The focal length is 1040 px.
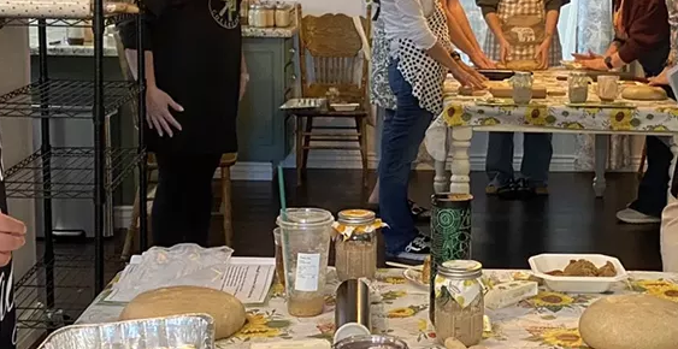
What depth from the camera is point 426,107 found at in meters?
3.78

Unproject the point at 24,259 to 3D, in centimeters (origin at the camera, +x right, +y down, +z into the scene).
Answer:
(-97, 26, 336)

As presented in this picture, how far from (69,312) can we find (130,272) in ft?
5.91

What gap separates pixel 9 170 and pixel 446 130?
136cm

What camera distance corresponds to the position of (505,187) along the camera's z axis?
5400mm

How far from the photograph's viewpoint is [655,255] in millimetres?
4253

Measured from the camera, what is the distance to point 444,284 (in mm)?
1420

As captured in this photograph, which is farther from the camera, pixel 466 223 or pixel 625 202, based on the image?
pixel 625 202

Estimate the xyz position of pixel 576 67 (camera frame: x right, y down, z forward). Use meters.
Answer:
(0.95, -0.43, 4.10)

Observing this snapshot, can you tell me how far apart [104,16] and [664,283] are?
5.96ft

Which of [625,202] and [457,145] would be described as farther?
[625,202]

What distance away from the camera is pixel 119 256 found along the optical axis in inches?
164

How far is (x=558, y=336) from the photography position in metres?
1.49

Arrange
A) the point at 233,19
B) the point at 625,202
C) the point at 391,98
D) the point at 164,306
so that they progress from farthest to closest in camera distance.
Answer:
the point at 625,202 → the point at 391,98 → the point at 233,19 → the point at 164,306

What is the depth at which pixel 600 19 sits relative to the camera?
5.85 meters

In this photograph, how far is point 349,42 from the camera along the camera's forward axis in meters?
5.89

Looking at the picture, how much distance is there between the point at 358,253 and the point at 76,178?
2780 millimetres

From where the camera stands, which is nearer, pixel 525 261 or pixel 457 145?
pixel 457 145

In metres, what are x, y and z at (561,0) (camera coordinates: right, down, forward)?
(1.14, -0.89, 5.23)

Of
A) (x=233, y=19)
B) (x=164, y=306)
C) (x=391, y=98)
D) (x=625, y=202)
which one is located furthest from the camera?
(x=625, y=202)

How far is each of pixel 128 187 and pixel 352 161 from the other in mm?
1840

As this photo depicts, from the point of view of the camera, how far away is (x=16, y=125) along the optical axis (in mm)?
3413

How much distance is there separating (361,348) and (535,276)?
27.9 inches
